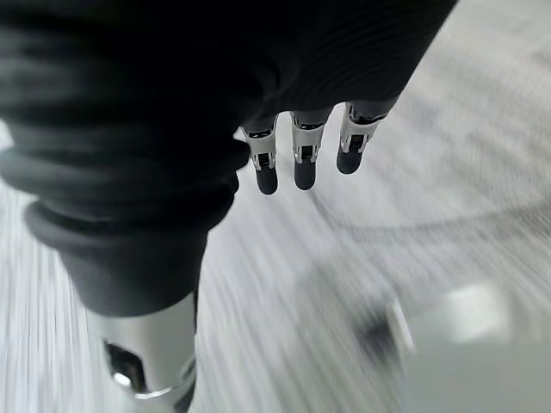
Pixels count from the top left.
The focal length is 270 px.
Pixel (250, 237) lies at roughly 69 cm from the camera.
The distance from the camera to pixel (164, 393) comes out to 12 cm.
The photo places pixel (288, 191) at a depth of 70 cm.
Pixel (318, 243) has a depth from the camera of 62 cm.
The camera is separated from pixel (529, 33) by 66 cm.
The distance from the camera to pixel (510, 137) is 58 cm.
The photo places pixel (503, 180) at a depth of 56 cm.
